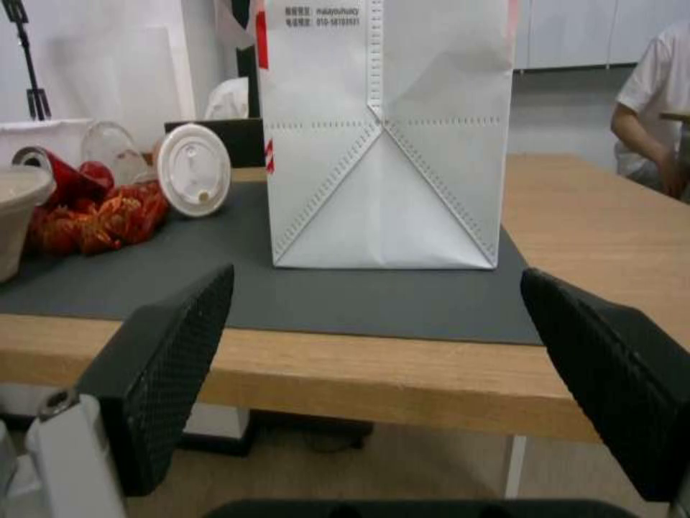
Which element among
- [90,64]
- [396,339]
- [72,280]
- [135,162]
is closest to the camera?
[396,339]

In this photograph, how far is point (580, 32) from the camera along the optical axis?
2.065 meters

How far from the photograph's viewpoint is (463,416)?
17.1cm

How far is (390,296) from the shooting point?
252mm

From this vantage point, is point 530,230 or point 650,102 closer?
point 530,230

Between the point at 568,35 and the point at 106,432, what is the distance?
2664mm

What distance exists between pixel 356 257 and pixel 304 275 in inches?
1.79

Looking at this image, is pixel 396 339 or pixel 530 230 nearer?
pixel 396 339

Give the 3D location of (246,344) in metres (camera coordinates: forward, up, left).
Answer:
(0.213, -0.038, 0.061)

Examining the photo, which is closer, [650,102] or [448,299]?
[448,299]

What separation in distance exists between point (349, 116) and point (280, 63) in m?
0.061

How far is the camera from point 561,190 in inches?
18.38

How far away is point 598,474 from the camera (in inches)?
40.53

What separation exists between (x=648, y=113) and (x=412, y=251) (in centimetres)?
172.8

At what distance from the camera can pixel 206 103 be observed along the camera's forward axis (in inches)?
34.61

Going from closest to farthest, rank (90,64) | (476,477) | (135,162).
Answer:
1. (135,162)
2. (90,64)
3. (476,477)

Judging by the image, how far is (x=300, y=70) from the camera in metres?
0.269

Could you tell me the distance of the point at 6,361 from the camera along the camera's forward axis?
0.226 meters

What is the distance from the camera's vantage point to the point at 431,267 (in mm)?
289

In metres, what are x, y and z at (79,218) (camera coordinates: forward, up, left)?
(0.368, 0.035, 0.285)

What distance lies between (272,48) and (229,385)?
18.8 centimetres

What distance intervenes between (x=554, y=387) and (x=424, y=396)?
62 millimetres

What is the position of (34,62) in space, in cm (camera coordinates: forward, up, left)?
(86.5, 37.6, 78.3)
